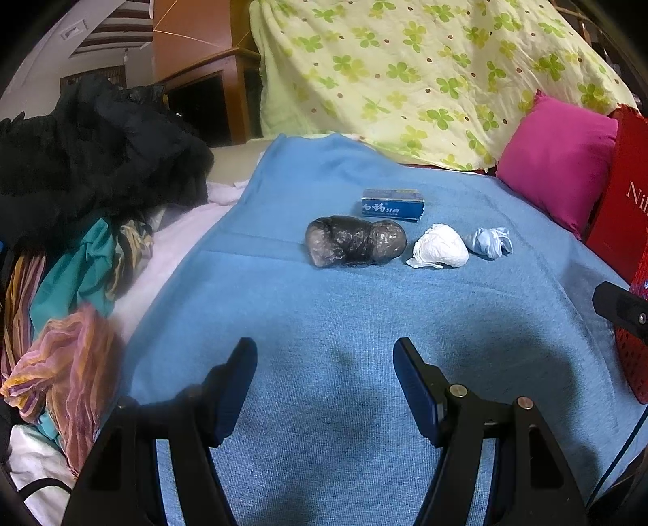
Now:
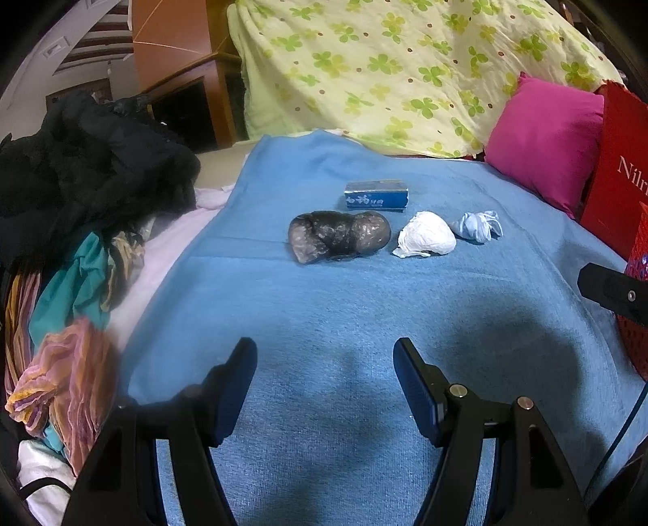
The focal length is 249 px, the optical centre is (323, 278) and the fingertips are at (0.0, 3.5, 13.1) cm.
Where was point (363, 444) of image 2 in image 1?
[374, 449]
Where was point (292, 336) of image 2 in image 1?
[305, 338]
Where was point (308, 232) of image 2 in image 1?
[326, 236]
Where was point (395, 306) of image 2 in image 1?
[408, 315]
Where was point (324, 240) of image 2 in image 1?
[341, 245]
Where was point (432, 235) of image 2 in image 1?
[446, 248]
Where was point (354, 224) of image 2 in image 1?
[372, 232]
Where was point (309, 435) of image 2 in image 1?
[321, 438]
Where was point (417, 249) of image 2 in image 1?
[431, 261]
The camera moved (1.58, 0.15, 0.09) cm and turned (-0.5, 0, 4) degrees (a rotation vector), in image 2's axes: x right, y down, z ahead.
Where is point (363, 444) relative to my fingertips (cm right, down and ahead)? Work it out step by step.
Same point in image 1: (374, 449)
Lens distortion: too large to triangulate
Depth ≈ 13.8 cm
Right of the camera ≈ 2.7 cm
Down from the camera ≈ 11.2 cm
Offset = (right, down, depth) − fingertips = (2.7, 11.2, 13.8) − (0.0, 3.5, 13.1) = (2.7, 7.7, 0.7) cm
Between the fingers? no
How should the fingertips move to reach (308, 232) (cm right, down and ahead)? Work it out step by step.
Same point in image 1: (326, 236)
Lens distortion: small
Corrected for the turn = (326, 236) rotated by (0.5, 0, -4) degrees = (323, 234)
Shift in x = 323 − 308 = 15 px
Pixels from centre = 323 − 323 = 0 px
Depth = (focal length × move right − pixels from centre × move ahead) ÷ shift = (249 × 1.58 − 0 × 0.09) ÷ 15 = (393.42 − 0) ÷ 15 = 393.42 ÷ 15 = 26.2 cm
Right of the camera = (x − centre x) × depth ÷ focal length = (308 − 323) × 26.2 ÷ 249 = -1.6 cm
Down from the camera = (y − centre y) × depth ÷ focal length = (232 − 278) × 26.2 ÷ 249 = -4.8 cm
Offset = (right, down, depth) − fingertips = (-1.6, -4.8, 26.2) − (0.0, 3.5, 13.1) = (-1.6, -8.3, 13.1) cm
Between the fingers? no
